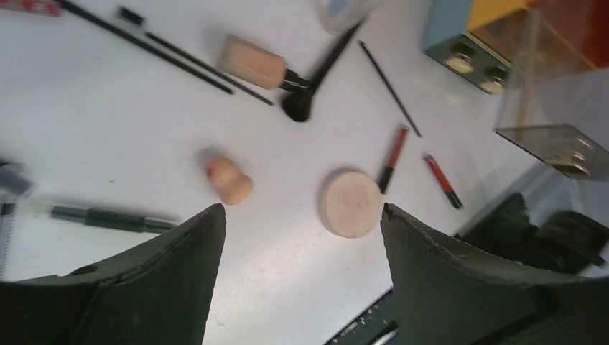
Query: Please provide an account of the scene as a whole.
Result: A pale surface holds a scattering of small items that resemble cosmetics, including slender sticks, a brush, a round beige disc and a bottle with a dark cap. Two dark gripper fingers reach in from the lower edge. Part of a box with metallic knobs and a transparent container are visible towards the upper right.
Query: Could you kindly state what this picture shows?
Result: The picture shows a gripper's view of a pale tabletop on which brushes, slender sticks and other items resembling cosmetics are spread out.
Query: Please report the left/right offset of the disc at (350, 204) from the gripper. Answer in meters.
Result: 0.06 to the right
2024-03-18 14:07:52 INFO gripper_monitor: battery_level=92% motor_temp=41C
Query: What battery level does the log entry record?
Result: 92%
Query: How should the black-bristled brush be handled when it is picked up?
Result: It should be grasped gently by its handle so that the bristles are not bent or soiled.
